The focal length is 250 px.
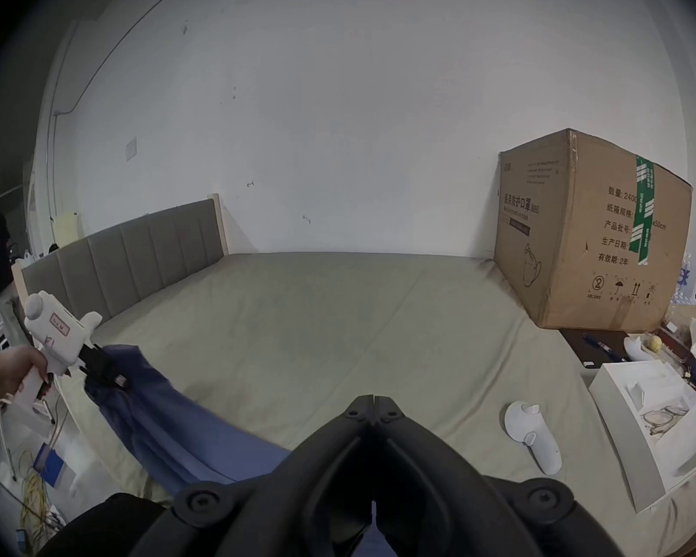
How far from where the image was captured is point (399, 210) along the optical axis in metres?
1.09

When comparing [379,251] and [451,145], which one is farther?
[379,251]

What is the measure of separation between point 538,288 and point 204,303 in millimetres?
1035

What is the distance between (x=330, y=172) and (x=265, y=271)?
1.804 ft

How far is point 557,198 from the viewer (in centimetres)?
42.3

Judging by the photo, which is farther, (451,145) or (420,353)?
(451,145)

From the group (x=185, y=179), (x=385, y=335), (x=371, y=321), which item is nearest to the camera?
(x=385, y=335)

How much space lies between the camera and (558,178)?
406mm

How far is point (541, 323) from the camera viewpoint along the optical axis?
0.49 m

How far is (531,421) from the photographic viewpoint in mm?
250

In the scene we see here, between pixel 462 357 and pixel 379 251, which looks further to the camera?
pixel 379 251

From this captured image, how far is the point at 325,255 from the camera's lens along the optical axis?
117.8cm

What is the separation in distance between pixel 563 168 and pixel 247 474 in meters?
0.79

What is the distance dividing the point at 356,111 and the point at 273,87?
492mm

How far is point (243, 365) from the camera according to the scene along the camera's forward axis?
0.47 metres

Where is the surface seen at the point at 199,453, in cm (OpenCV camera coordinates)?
(-21.2, 23.2, 24.3)

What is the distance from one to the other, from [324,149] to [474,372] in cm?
110.7

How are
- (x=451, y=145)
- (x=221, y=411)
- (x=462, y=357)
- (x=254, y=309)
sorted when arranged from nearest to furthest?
(x=221, y=411) → (x=462, y=357) → (x=254, y=309) → (x=451, y=145)

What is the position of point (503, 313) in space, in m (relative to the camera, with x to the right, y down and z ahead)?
(0.419, 0.091, 0.574)

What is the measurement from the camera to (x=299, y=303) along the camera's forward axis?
0.72 metres

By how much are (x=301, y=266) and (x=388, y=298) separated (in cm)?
47.1

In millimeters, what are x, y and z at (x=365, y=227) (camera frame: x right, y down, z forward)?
(80, -243, 1167)

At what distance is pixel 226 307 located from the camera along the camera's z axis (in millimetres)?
726
